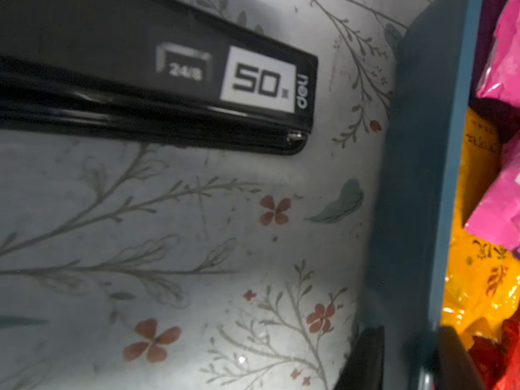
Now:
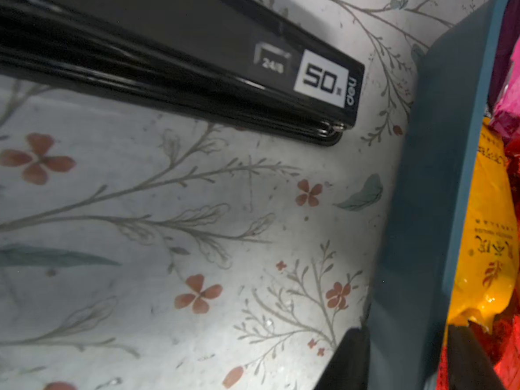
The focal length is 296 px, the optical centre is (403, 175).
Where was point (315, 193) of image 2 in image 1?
[283, 209]
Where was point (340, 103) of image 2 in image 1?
[288, 107]
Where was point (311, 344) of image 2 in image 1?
[294, 375]
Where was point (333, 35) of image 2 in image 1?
[286, 23]
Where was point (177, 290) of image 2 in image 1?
[125, 340]
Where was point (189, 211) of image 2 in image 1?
[129, 249]
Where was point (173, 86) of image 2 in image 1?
[81, 106]
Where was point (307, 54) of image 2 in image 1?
[234, 52]
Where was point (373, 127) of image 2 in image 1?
[346, 126]
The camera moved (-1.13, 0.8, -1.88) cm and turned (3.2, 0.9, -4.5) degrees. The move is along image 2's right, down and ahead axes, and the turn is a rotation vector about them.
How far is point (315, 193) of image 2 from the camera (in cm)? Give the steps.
Same point in image 1: (283, 209)
Lens distortion: small
Without the rotation = (283, 209) rotated by (-3.2, -0.9, 4.5) degrees = (274, 216)
Disparity in x = 274 - 315 = -41 px
Pixels from centre = 274 - 403 = -129 px
Depth = (focal length * move right - pixels from centre * move ahead) / disparity = (296 * (-1.13) - (-129) * (-1.88)) / (-41) = (-334.48 - 242.52) / (-41) = -577 / (-41) = 14.1 cm
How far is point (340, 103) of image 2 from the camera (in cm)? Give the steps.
Same point in image 1: (288, 107)
Lens distortion: small
Without the rotation = (288, 107) rotated by (-3.2, -0.9, 4.5) degrees = (289, 115)
Disparity in x = 289 - 340 = -51 px
Pixels from centre = 289 - 403 = -114 px
Depth = (focal length * move right - pixels from centre * move ahead) / disparity = (296 * (-1.13) - (-114) * (-1.88)) / (-51) = (-334.48 - 214.32) / (-51) = -548.8 / (-51) = 10.8 cm
